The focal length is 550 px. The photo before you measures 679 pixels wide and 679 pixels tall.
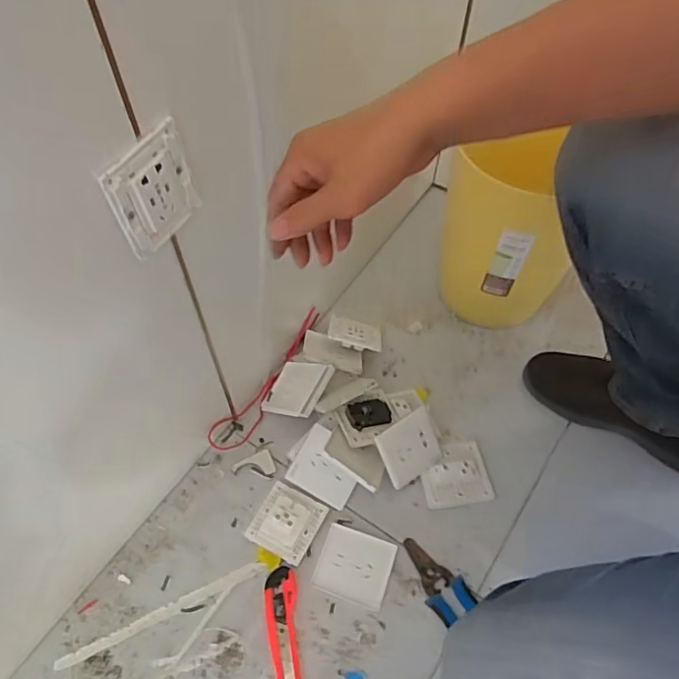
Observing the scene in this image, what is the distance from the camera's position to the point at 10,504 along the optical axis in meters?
0.46

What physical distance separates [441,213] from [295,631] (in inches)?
24.69

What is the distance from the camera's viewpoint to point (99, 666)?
1.958ft

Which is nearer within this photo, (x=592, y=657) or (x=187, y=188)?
(x=592, y=657)

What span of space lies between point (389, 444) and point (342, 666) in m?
0.27

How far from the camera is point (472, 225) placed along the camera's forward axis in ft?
2.54

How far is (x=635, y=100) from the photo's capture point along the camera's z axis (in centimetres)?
36.3

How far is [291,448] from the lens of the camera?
74.3 cm

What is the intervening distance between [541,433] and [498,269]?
23.4cm

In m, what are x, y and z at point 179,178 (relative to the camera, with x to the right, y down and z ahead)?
(-0.136, -0.134, 0.468)

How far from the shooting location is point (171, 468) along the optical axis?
71.3 centimetres

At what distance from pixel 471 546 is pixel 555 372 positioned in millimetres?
275

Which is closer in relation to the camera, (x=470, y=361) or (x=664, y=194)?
(x=664, y=194)

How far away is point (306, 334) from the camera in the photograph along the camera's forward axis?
84.3 centimetres

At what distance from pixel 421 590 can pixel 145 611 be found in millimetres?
341

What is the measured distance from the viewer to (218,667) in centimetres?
60.1

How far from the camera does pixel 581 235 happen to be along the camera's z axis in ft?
1.58

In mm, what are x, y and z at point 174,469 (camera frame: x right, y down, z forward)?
(-224, 178, 719)

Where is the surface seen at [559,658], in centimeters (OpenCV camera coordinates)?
(13.9, 20.4, 34.3)

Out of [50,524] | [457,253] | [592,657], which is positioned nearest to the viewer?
[592,657]

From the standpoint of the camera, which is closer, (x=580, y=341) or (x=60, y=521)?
(x=60, y=521)

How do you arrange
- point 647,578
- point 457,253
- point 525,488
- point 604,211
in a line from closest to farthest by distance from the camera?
1. point 647,578
2. point 604,211
3. point 525,488
4. point 457,253

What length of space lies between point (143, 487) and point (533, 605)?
19.10 inches
